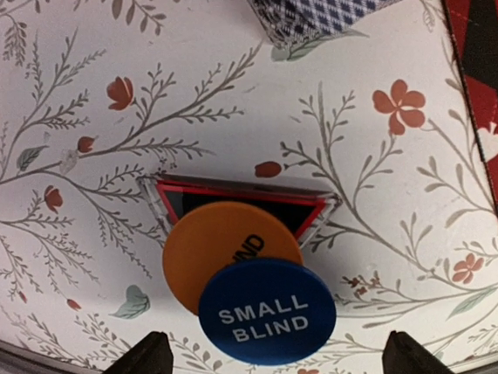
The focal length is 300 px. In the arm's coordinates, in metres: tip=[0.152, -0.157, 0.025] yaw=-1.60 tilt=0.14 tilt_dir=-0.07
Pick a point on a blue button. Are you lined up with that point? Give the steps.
Blue button: pixel (267, 312)
Going straight down, the gripper lands at: (277, 339)
Offset right in the picture ≈ -0.003 m
Offset up in the picture ≈ 0.012 m
Picture right, in the arm's axes = (cos(yaw), sin(yaw)) = (cos(-1.60), sin(-1.60)) = (-0.029, -1.000)
Picture up, in the arm's axes = (-sin(yaw), cos(yaw)) = (1.000, -0.029)
Move = offset right × picture right + offset up × picture up = -0.003 × (-0.029, -1.000) + 0.012 × (1.000, -0.029) = (0.012, 0.003) m
Target = tip + move = (0.152, -0.157) + (0.012, 0.003) = (0.164, -0.154) m
Distance to move = √(0.012² + 0.003²) = 0.012 m
Lined up (within 0.02 m)? 0.012 < 0.02, so yes
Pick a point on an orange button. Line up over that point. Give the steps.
Orange button: pixel (209, 246)
Going straight down, the gripper lands at: (277, 339)
Offset right in the picture ≈ -0.022 m
Offset up in the picture ≈ 0.035 m
Picture right, in the arm's axes = (cos(yaw), sin(yaw)) = (cos(-1.60), sin(-1.60)) = (-0.029, -1.000)
Picture up, in the arm's axes = (-sin(yaw), cos(yaw)) = (1.000, -0.029)
Move = offset right × picture right + offset up × picture up = -0.022 × (-0.029, -1.000) + 0.035 × (1.000, -0.029) = (0.036, 0.021) m
Target = tip + move = (0.152, -0.157) + (0.036, 0.021) = (0.188, -0.136) m
Distance to move = √(0.036² + 0.021²) = 0.042 m
Already lined up (within 0.02 m)? 0.042 ≥ 0.02, so no
